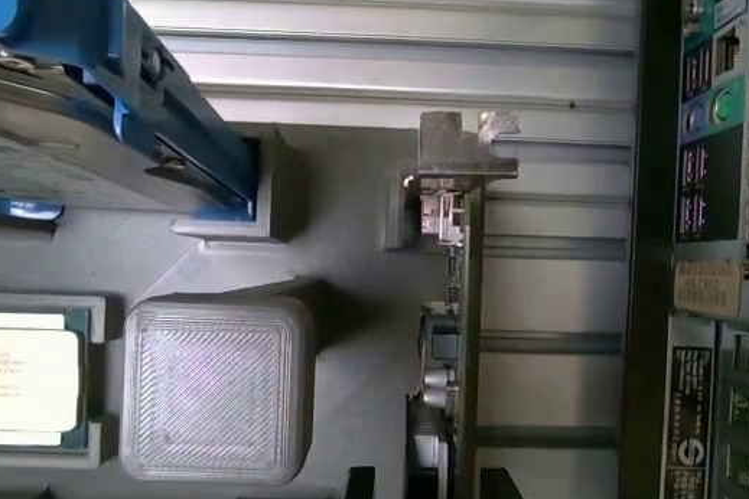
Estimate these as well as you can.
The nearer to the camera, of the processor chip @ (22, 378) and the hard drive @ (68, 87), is the hard drive.
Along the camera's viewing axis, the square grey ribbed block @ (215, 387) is 8.5 centimeters out.
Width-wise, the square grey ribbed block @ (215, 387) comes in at 2.9 centimeters.
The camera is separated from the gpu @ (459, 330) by 15.5 centimeters.
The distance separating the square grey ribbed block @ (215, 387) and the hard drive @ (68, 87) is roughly 5.2 centimeters.
